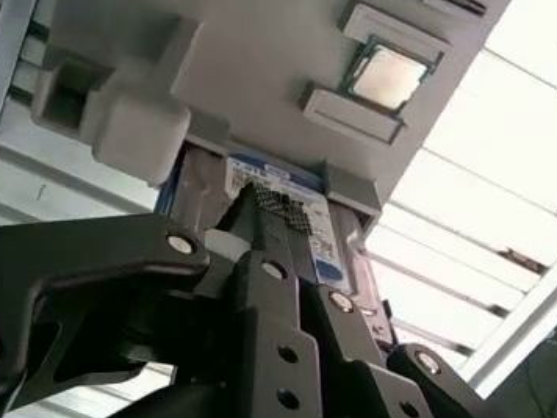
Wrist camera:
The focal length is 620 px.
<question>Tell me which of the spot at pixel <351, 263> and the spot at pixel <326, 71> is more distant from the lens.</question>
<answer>the spot at pixel <326, 71></answer>
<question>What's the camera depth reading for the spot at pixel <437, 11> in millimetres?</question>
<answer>337mm</answer>
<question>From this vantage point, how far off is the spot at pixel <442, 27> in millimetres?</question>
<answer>341mm</answer>
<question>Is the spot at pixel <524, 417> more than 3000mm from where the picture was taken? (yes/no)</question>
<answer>no</answer>
